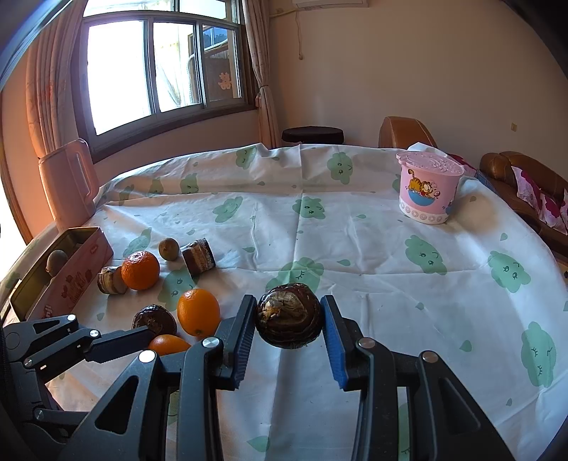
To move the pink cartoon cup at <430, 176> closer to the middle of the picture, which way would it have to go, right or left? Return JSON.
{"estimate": "left"}
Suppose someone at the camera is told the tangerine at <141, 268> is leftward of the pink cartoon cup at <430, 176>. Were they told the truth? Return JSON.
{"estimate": "yes"}
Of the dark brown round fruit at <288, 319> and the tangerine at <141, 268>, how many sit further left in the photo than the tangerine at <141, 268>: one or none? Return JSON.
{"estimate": "none"}
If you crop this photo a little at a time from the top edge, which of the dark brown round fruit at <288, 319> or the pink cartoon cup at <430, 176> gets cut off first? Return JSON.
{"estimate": "the pink cartoon cup"}
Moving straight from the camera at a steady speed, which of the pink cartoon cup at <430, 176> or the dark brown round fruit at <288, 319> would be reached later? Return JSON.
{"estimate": "the pink cartoon cup"}
